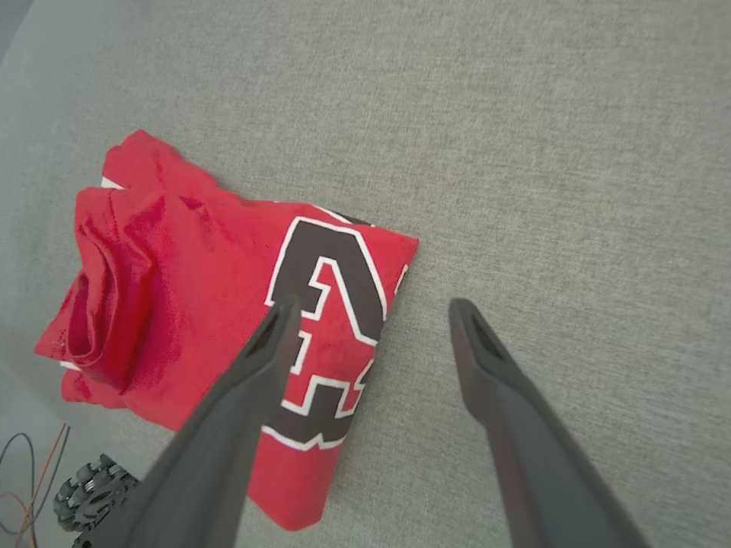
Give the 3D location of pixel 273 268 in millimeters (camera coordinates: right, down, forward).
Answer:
(-43, -3, 174)

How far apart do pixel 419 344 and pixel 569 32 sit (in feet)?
0.535

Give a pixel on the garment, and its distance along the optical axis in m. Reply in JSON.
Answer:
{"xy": [180, 288], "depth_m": 0.201}

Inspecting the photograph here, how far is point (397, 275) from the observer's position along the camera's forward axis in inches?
6.66

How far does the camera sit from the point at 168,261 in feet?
0.682

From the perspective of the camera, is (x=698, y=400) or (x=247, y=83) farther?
(x=247, y=83)

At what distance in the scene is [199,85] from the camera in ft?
0.856

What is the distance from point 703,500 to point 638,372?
0.162 feet

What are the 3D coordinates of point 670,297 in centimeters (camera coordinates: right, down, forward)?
(11.7, 0.9, 14.2)

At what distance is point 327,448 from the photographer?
0.157 m

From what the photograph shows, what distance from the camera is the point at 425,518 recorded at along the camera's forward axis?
0.170 m

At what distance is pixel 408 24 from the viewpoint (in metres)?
0.206

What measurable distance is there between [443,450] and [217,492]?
132 mm

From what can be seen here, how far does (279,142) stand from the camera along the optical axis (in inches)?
8.81

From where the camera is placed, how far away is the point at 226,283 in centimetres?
18.6

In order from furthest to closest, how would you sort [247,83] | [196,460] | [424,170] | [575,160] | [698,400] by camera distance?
1. [247,83]
2. [424,170]
3. [575,160]
4. [698,400]
5. [196,460]

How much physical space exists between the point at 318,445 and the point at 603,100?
19.2 cm
